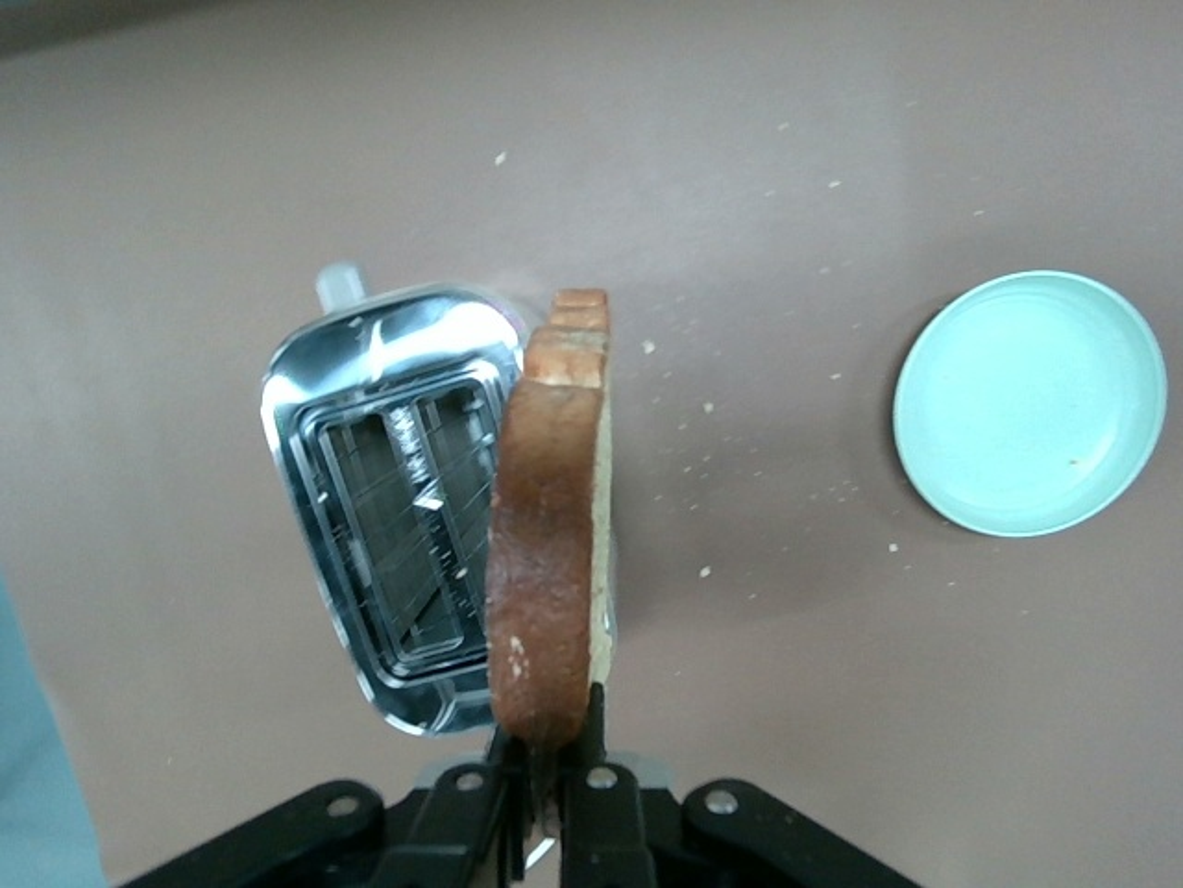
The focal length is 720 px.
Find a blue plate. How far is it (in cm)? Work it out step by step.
Position in the image: (1032, 387)
Endpoints: (1030, 272), (1030, 535)
Apparent span = 535 − 272 = 263 px
Physical span ≈ 19.8 cm
Depth = focal length × physical span / apparent span = 720 × 19.8 / 263 = 54.2 cm
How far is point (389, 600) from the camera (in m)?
0.392
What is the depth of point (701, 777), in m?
0.606
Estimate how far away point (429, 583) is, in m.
0.393
